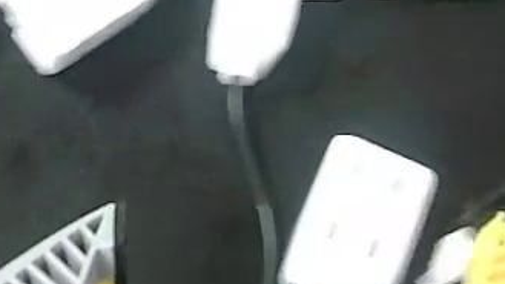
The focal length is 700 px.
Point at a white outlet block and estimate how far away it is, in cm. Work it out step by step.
Pixel: (364, 226)
Edges: (298, 219), (407, 263)
Size in the image = sqrt((407 - 298)^2 + (263 - 219)^2) = 118 px
Actual size: about 3.2 cm
Distance = focal length * actual size / size in the image = 700 * 3.2 / 118 = 19.0 cm
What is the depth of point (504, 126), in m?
0.233
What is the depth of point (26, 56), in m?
0.248
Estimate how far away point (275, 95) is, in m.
0.240
